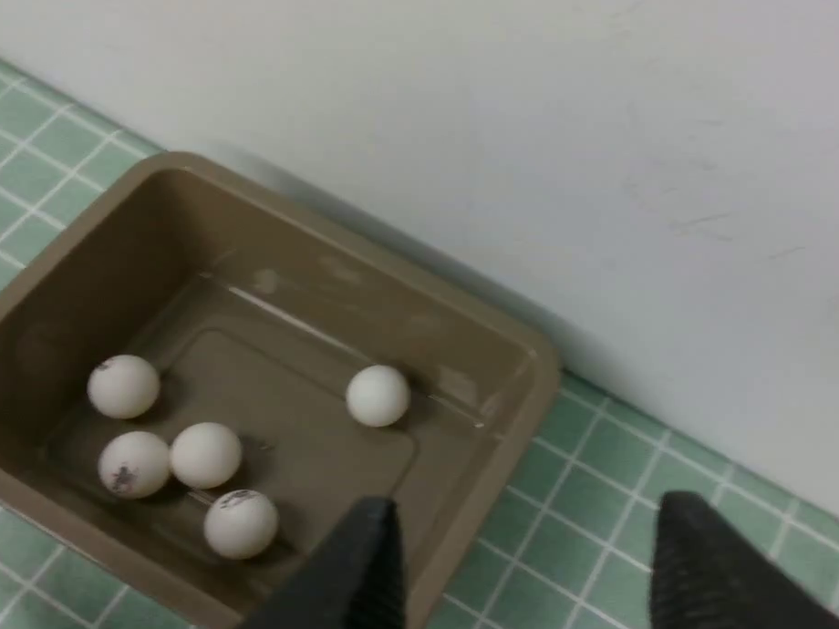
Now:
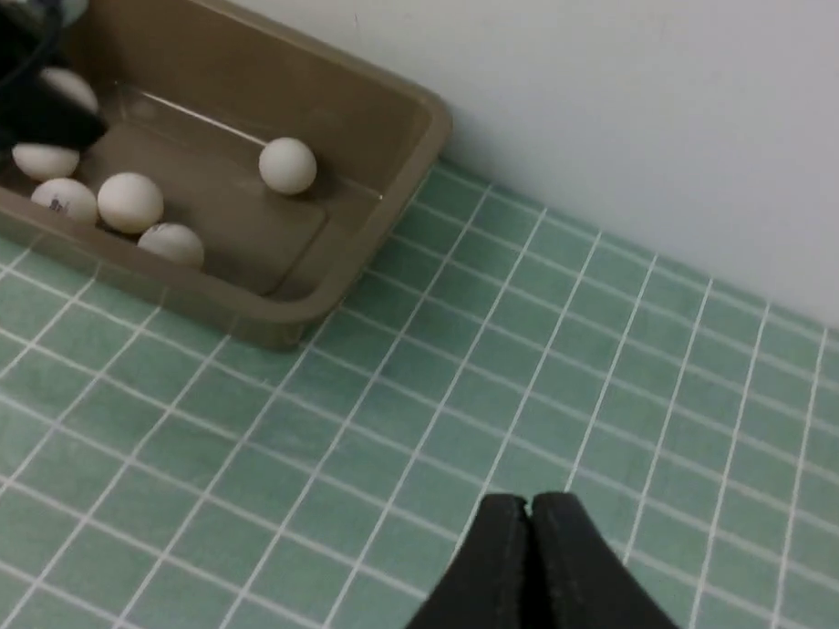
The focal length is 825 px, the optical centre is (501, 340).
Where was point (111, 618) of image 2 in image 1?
out of view
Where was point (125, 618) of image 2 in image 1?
out of view
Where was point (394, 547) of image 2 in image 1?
out of view
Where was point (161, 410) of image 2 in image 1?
out of view
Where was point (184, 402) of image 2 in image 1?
out of view
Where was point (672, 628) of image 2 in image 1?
on the gripper
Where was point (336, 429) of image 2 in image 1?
out of view
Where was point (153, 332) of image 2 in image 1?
out of view
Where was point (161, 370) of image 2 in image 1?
out of view
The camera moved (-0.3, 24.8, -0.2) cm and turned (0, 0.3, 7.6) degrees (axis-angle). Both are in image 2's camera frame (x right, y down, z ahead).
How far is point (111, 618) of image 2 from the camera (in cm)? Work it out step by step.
Same point in image 1: out of view, so can't triangulate
Depth ≈ 40.9 cm
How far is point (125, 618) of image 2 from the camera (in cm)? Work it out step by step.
Same point in image 1: out of view, so can't triangulate
Depth ≈ 40.9 cm
